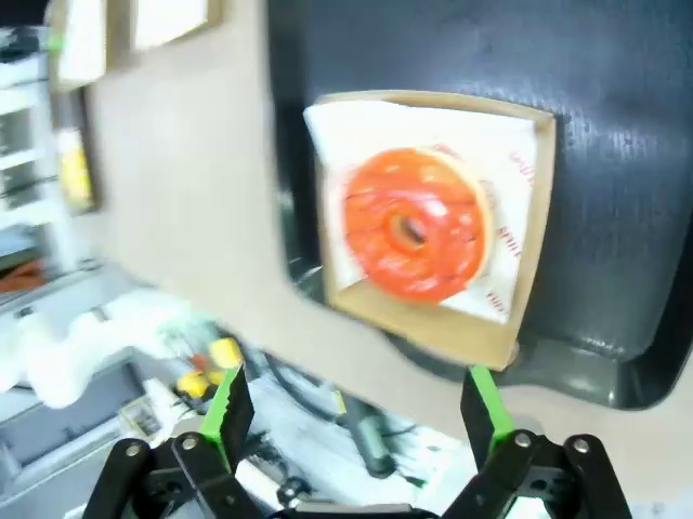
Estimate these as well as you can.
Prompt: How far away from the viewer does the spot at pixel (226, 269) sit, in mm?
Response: approximately 410mm

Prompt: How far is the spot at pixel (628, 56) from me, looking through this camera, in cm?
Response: approximately 13.9cm

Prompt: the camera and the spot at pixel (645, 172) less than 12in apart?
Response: yes

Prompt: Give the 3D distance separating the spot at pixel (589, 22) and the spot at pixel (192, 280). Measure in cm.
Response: approximately 48.1cm

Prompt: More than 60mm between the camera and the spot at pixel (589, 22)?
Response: yes

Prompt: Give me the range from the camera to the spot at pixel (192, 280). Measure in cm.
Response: approximately 47.3cm

